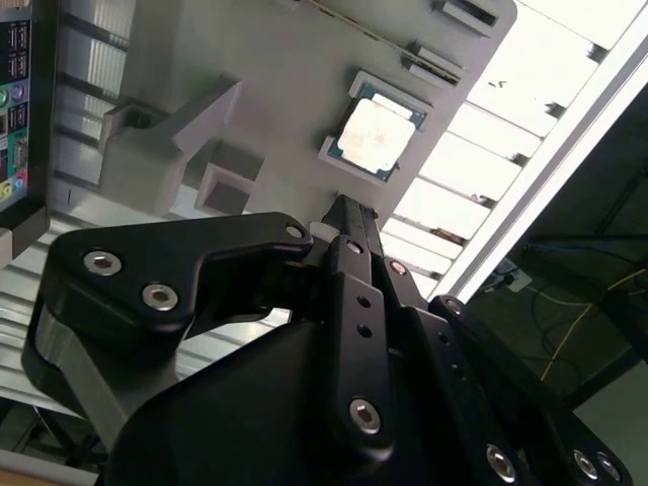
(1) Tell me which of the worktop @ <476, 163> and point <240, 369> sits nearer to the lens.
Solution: point <240, 369>
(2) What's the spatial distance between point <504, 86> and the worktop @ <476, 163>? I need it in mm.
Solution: 56 millimetres
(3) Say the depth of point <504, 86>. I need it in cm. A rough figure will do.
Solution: 27 centimetres
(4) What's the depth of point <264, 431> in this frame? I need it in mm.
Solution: 62 millimetres
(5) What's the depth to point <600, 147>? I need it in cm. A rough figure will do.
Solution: 108 centimetres
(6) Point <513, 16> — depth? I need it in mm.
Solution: 237 millimetres
